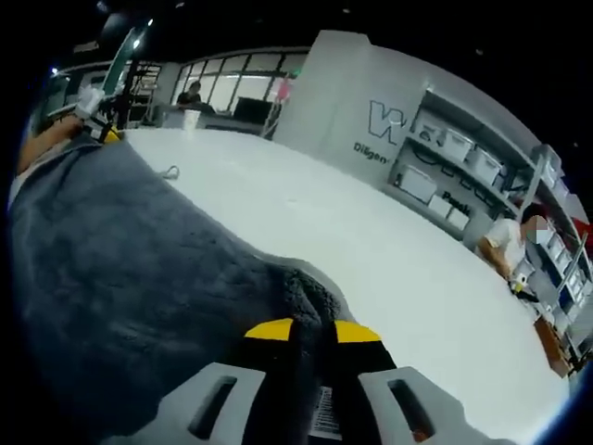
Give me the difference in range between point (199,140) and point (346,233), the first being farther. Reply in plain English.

0.22 meters more distance.

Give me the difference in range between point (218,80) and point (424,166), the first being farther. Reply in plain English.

1.60 meters more distance.

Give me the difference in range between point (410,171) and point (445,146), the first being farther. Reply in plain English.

0.42 meters more distance.

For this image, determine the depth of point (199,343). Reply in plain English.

I'd say 0.08 meters.

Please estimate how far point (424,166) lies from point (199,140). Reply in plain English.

It comes to 2.39 meters.

